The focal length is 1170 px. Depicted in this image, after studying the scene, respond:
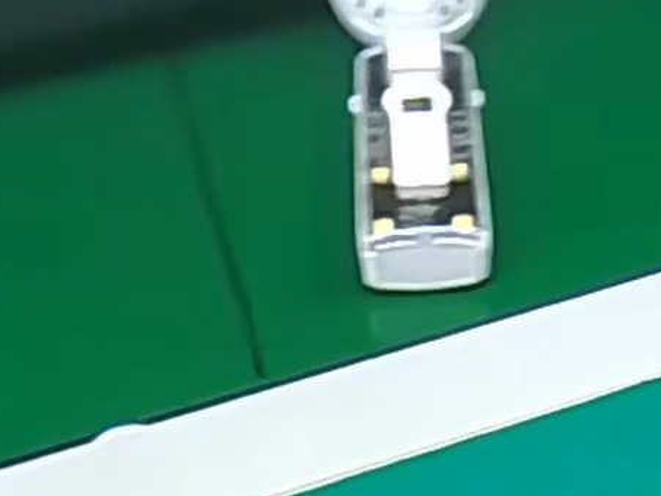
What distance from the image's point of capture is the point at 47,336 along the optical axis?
0.47 meters

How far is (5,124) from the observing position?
470 mm

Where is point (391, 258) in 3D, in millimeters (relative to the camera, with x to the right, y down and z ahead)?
(22, 4, 409)

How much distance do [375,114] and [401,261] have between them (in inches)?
2.68

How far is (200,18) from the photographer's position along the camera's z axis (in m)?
0.96

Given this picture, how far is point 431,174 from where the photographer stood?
42.1 cm

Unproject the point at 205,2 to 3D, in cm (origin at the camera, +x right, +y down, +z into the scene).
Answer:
(-9.7, -19.5, 96.2)

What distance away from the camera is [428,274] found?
16.13 inches

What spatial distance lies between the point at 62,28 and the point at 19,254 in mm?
431

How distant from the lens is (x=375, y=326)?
433mm

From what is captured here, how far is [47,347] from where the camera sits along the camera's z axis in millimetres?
467

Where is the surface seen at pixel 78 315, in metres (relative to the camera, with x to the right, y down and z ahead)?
(-0.098, 0.027, 0.471)

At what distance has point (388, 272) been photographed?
1.349 ft

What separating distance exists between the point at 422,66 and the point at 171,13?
50.7 cm

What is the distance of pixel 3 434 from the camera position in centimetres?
46.0
